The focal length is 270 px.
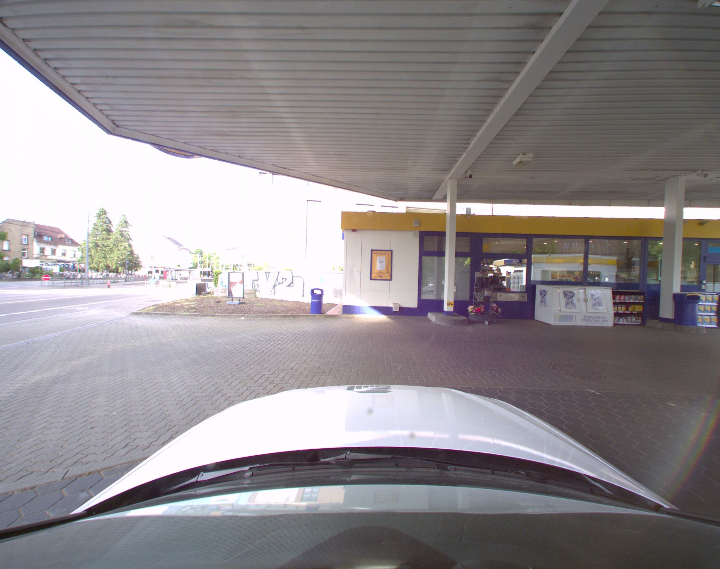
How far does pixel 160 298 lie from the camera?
19424mm

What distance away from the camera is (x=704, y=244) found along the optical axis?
9.00 metres

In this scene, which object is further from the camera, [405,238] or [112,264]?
[112,264]

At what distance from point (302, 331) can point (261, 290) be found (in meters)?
12.3

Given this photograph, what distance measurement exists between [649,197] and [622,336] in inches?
271

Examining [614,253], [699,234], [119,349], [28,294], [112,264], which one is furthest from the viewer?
[112,264]

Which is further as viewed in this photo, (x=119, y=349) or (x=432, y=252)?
(x=432, y=252)

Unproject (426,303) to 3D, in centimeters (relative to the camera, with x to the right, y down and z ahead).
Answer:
(213, 70, 937)

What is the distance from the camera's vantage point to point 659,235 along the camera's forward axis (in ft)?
29.2

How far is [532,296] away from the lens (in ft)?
30.2

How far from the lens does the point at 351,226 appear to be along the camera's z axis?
9.29 metres

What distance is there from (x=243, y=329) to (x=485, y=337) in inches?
259

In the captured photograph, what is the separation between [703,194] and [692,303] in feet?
16.6

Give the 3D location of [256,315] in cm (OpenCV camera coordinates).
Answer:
(-386, 113, 955)

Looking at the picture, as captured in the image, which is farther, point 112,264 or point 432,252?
point 112,264

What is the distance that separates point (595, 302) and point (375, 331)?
22.5 ft

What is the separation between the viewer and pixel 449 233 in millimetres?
8354

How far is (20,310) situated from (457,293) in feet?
63.0

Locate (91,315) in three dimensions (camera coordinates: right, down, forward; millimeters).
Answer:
(-11810, 1373, 11641)

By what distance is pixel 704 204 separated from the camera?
10427 mm

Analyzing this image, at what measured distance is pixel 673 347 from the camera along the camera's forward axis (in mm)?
6046

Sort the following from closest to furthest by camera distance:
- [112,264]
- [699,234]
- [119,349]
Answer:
[119,349], [699,234], [112,264]

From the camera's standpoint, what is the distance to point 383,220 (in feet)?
30.4
